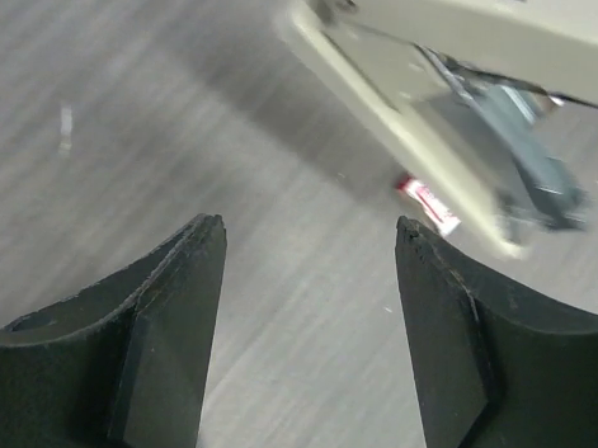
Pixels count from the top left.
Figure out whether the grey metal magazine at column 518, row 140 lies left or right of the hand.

Right

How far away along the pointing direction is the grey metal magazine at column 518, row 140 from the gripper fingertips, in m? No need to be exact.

~0.02 m

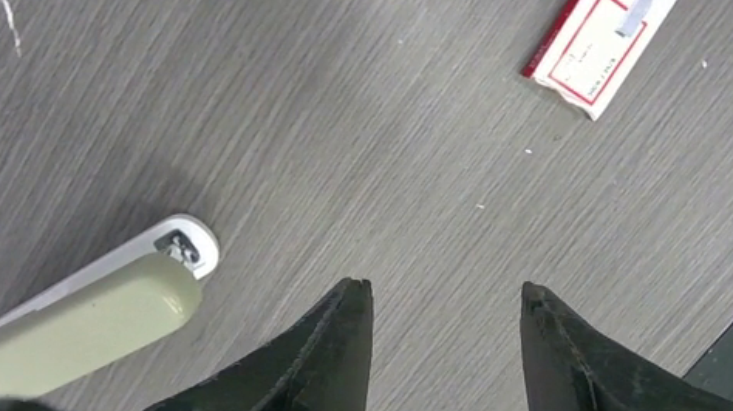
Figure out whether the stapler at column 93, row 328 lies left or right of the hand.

Left

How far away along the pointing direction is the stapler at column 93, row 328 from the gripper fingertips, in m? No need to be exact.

~0.03 m

